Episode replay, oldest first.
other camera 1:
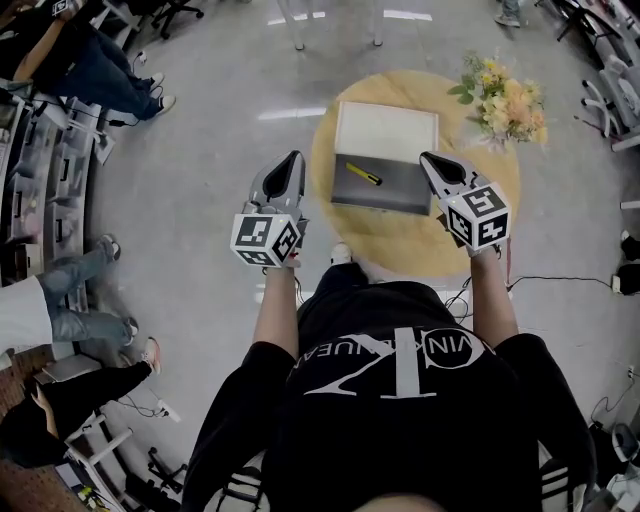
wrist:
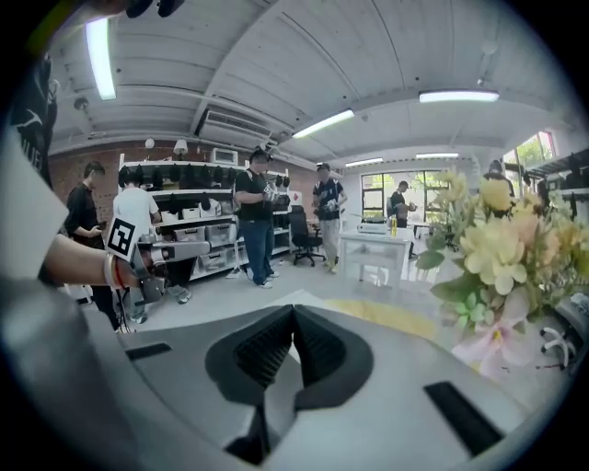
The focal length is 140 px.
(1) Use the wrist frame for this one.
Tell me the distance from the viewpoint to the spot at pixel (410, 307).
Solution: 1.26 meters
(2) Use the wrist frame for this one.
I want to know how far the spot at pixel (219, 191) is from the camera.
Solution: 2.09 meters
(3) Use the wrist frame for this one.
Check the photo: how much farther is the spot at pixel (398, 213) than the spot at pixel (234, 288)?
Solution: 0.68 meters
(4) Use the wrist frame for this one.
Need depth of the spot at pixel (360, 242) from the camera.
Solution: 1.18 meters
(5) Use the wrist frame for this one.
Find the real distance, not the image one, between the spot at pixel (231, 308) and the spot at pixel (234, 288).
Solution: 0.49 meters
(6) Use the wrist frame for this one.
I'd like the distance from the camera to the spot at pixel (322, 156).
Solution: 4.52 meters
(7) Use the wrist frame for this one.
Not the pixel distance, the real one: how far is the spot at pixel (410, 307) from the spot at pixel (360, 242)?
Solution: 1.12 meters
